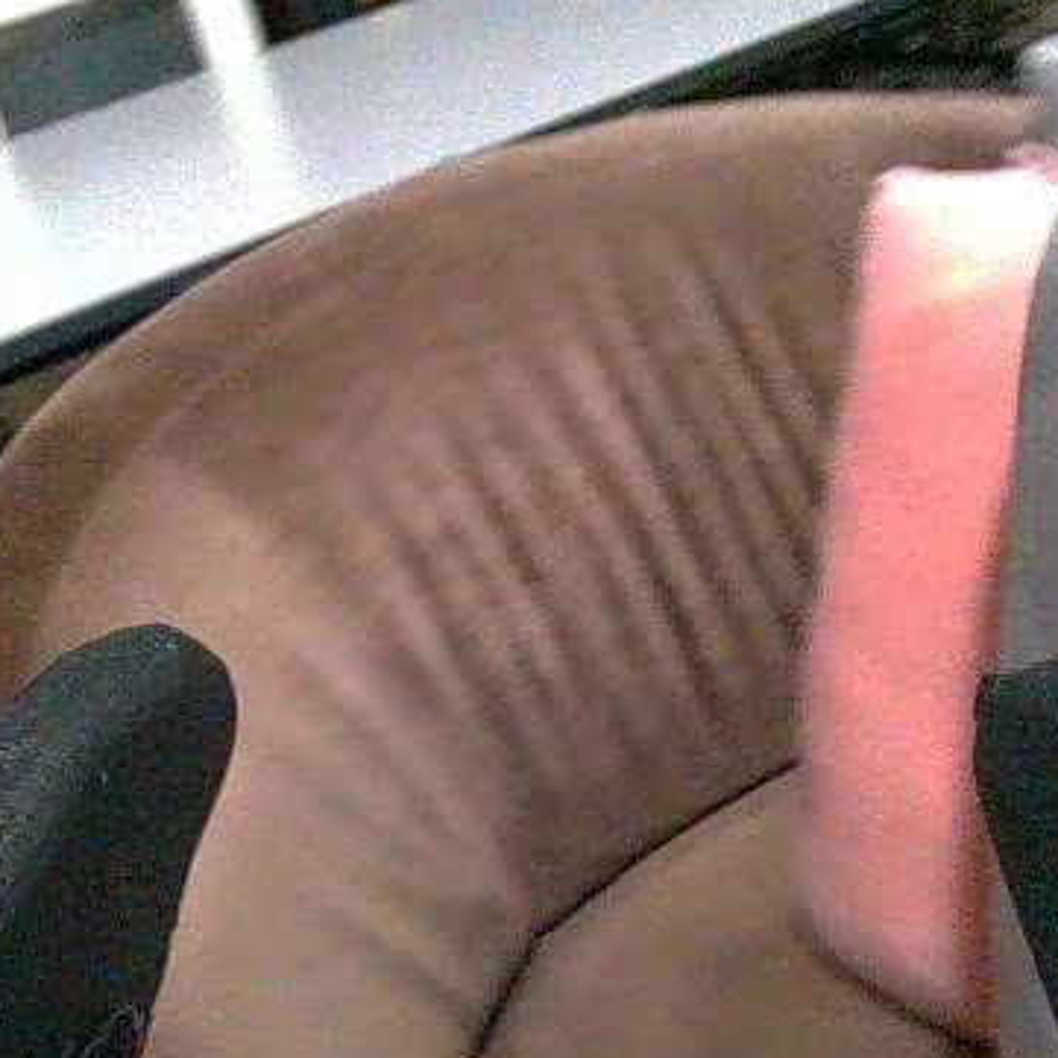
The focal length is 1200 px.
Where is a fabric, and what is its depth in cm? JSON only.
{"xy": [467, 458], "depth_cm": 58.9}
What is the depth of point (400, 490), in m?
0.572
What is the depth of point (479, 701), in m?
0.582
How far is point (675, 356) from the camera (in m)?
0.632
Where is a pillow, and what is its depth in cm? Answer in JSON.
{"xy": [904, 625], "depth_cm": 47.5}
